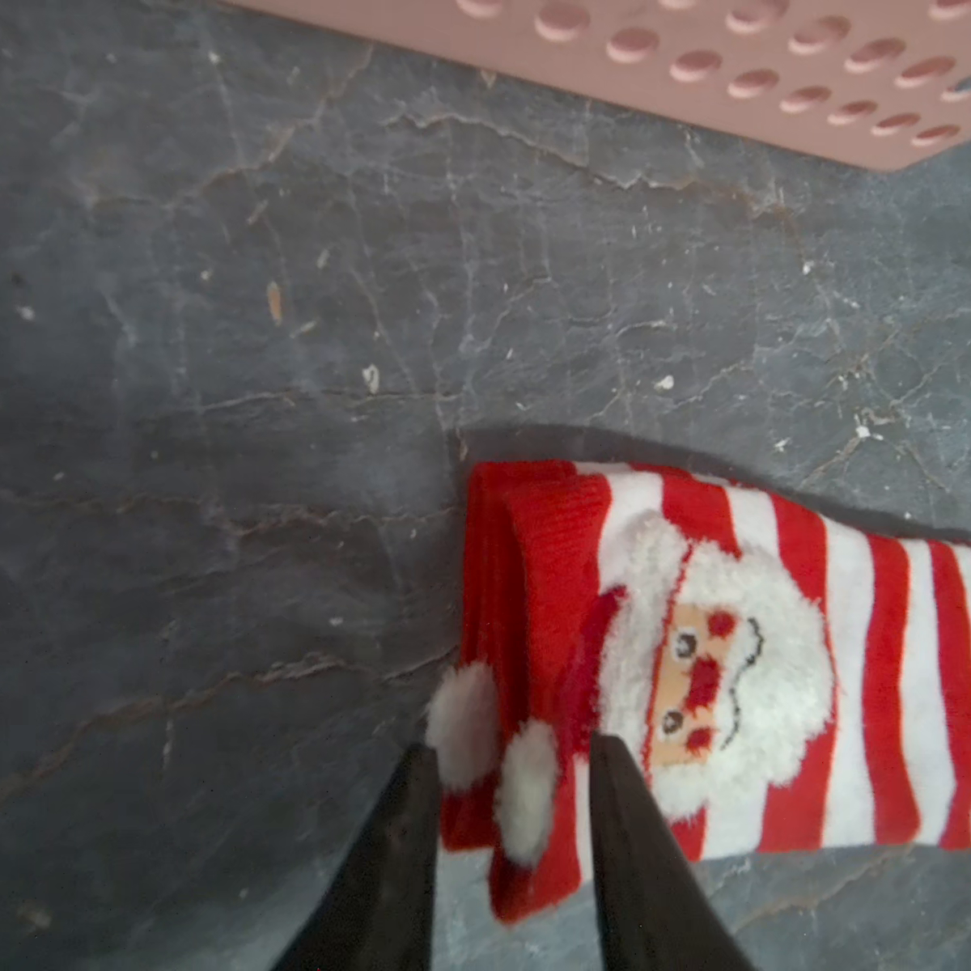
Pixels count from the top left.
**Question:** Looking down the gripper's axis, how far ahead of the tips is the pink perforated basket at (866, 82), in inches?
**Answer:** 2.9

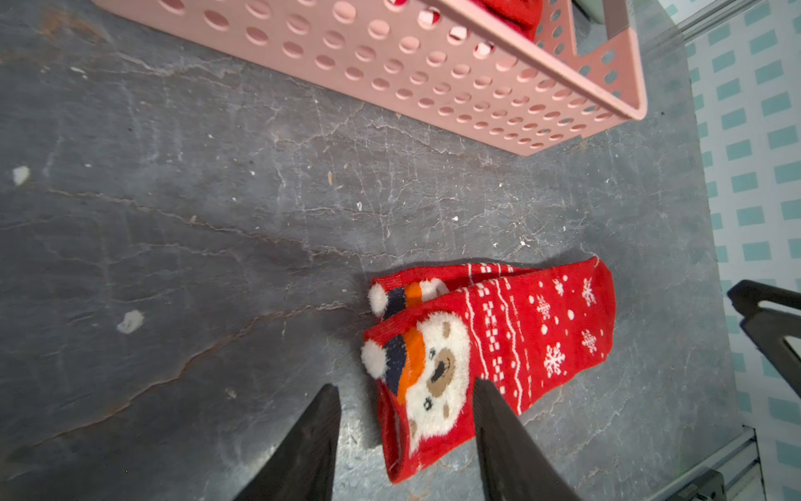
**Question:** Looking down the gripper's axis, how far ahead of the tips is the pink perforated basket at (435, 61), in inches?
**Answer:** 3.7

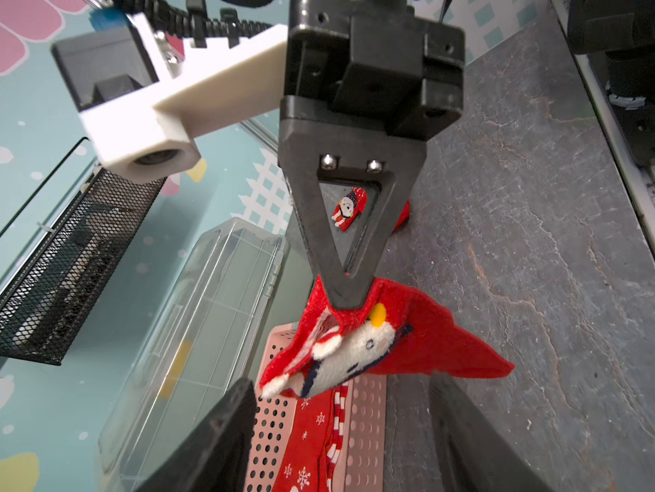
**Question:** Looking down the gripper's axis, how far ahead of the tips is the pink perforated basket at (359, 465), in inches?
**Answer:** 3.9

